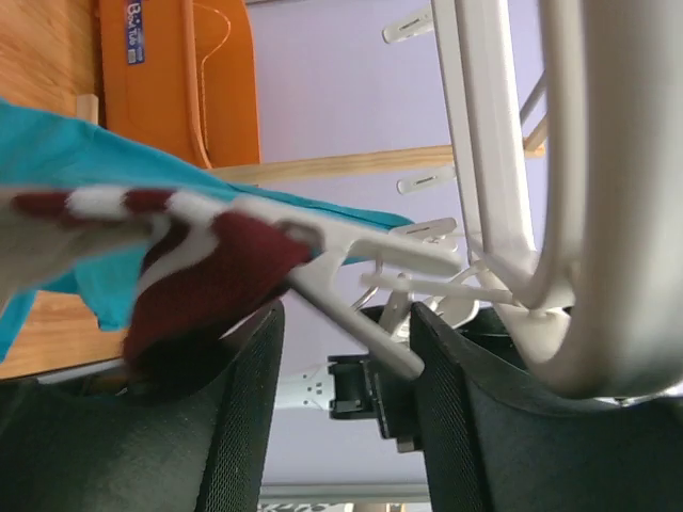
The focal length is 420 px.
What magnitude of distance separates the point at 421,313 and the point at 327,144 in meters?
0.766

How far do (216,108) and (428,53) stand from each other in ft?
1.458

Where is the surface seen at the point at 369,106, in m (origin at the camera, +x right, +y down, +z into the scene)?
(0.043, -0.312, 0.848)

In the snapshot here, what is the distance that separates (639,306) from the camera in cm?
6.5

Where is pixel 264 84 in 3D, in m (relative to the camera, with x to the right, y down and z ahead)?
(-0.178, -0.366, 0.870)

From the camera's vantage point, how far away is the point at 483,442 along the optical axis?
0.070 meters

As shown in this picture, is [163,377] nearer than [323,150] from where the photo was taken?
Yes

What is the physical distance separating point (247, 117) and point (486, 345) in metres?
0.747

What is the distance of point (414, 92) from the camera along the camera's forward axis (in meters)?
0.838

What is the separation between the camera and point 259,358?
10.9cm

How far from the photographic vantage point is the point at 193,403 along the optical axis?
0.065 meters

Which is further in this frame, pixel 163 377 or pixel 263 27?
pixel 263 27

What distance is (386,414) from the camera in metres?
0.201

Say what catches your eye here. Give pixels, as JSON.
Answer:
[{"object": "striped sock", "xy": [203, 267]}]

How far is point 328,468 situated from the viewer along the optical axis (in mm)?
809

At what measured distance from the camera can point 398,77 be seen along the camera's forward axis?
2.770 ft

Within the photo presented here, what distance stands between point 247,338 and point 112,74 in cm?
63.6

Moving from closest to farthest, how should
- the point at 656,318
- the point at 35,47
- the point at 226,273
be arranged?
the point at 656,318 < the point at 226,273 < the point at 35,47
